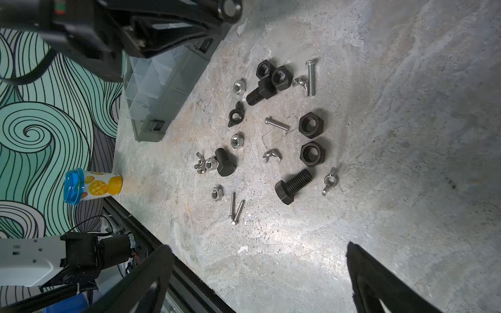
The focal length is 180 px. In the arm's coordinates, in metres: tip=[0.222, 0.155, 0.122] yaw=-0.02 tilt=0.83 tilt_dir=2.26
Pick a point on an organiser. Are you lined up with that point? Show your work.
Organiser: pixel (173, 103)
Spot straight below the gripper: (318, 218)
Gap right in the image ≈ -0.276 m
Gap up in the image ≈ 0.183 m
Image right, in the arm's axes = (cos(yaw), sin(yaw)) = (cos(-0.02), sin(-0.02)) = (1.000, -0.020)
Image up, in the arm's axes = (-sin(yaw), cos(yaw)) = (0.020, 1.000)
Move = gap right * image right + gap up * image up = -0.276 * (1.000, -0.020) + 0.183 * (0.020, 1.000) = (-0.272, 0.189) m
Goal = tip + move = (0.222, 0.155) + (-0.272, 0.189) = (-0.050, 0.344) m
Length of the move = sqrt((-0.272)^2 + 0.189^2) = 0.331 m
Lined up (within 0.02 m)? 0.331 >= 0.02, so no
